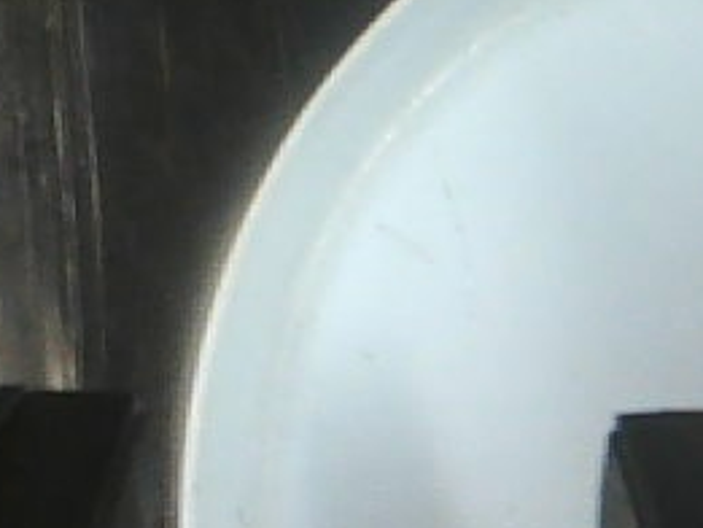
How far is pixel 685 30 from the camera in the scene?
197 mm

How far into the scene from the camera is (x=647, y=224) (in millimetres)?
195

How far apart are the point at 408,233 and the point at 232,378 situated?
0.03 meters

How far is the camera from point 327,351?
18.4cm

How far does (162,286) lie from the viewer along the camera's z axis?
189 millimetres

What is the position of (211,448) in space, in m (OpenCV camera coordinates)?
(-0.018, 0.025, 0.180)

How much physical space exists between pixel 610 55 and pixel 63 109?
80 mm

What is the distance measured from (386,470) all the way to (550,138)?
5.3 centimetres

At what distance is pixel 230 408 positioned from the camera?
0.590 ft

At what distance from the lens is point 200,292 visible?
18.9cm

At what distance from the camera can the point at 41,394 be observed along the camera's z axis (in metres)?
0.11

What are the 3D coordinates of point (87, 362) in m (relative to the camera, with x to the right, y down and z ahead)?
(-0.036, 0.014, 0.186)

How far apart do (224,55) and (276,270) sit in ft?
0.11

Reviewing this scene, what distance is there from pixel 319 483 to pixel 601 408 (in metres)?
0.04

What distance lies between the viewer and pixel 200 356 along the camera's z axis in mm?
179

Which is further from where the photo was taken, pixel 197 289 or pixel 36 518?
pixel 197 289

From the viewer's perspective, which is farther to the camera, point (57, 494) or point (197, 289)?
point (197, 289)

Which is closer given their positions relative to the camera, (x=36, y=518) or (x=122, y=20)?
(x=36, y=518)

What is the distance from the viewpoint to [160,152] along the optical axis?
190mm

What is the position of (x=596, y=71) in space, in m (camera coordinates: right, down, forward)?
(0.036, -0.028, 0.194)
